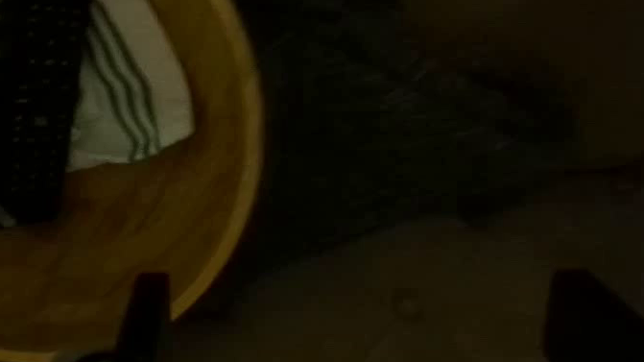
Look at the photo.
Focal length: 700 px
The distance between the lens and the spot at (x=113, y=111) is 45cm.
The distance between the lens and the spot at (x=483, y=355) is 56cm.
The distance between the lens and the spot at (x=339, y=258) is 60cm.
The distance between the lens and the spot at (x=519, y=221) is 64cm.
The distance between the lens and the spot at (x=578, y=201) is 65cm.
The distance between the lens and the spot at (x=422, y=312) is 58cm.
